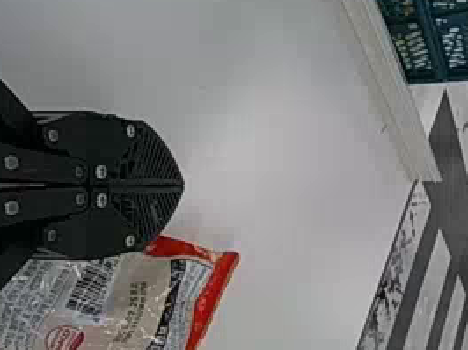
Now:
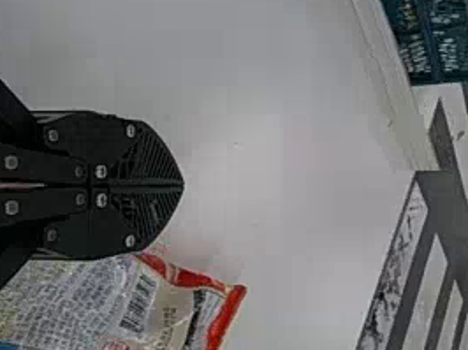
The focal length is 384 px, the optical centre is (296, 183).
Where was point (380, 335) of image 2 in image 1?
[381, 334]
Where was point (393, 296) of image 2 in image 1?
[394, 294]
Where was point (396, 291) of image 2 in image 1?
[398, 289]
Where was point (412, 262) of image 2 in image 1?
[414, 260]
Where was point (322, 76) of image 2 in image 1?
[294, 76]
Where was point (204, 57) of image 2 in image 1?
[110, 56]
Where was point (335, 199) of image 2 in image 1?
[312, 226]
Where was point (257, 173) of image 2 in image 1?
[200, 207]
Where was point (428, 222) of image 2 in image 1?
[431, 218]
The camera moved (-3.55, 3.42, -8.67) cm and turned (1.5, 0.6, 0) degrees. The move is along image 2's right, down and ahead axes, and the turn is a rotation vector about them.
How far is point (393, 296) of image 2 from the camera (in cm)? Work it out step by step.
Same point in image 1: (394, 294)
Lens distortion: small
With the camera's turn undone = (394, 294) rotated by (-1.5, -0.6, 0) degrees = (390, 305)
Parallax in y = 305 − 296 = 9 px, too small to triangulate
Depth by eye ≈ 263.9 cm
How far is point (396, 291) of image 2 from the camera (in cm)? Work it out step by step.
Same point in image 1: (398, 289)
Lens distortion: small
With the camera's turn undone = (398, 289) rotated by (-1.5, -0.6, 0) degrees = (394, 300)
Parallax in y = 300 − 291 = 9 px, too small to triangulate
Depth by eye ≈ 269.1 cm
